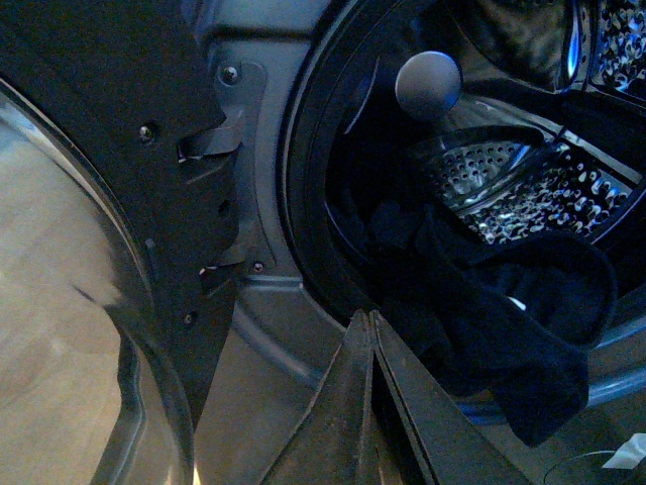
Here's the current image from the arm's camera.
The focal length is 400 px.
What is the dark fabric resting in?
The opening of a washing machine or dryer
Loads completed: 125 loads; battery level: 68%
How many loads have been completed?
125 loads have been completed.
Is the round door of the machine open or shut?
The machine's round door is open.
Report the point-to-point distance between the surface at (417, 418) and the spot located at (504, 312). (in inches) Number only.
11.0
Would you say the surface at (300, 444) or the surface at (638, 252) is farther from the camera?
surface at (638, 252)
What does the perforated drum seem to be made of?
Shiny metal
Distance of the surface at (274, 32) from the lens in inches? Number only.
9.0
